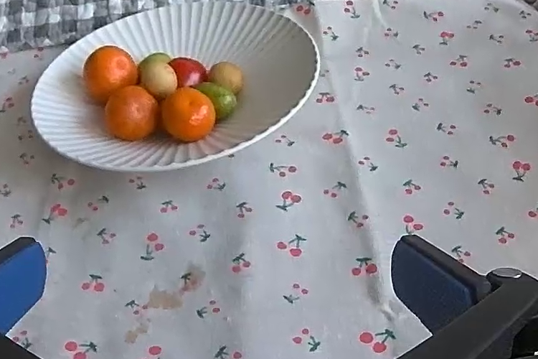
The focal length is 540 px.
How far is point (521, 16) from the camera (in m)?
0.415
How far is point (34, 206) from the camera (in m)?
0.351
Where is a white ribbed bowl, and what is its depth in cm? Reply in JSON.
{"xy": [277, 54], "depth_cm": 41.3}
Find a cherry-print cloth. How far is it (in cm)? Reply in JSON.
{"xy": [435, 133], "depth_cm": 35.4}
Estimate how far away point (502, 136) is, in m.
0.333
